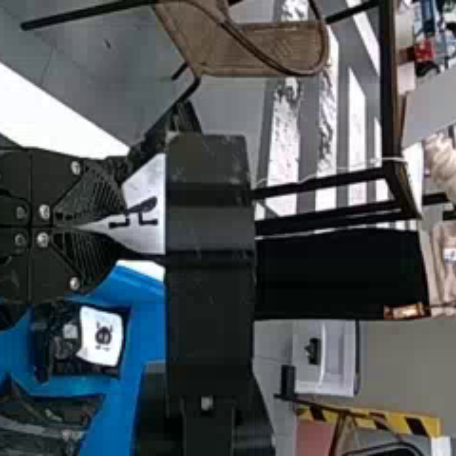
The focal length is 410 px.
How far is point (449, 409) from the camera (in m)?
2.017
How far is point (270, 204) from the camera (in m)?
2.497
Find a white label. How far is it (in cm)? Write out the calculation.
Pixel: (101, 325)
Opposite edges: (98, 363), (102, 312)
Apparent size = sqrt((102 - 98)**2 + (363 - 312)**2) = 51 px
Actual size ~ 5.3 cm
Distance from the camera = focal length * actual size / apparent size = 410 * 5.3 / 51 = 42.6 cm
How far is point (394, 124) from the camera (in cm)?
124.8
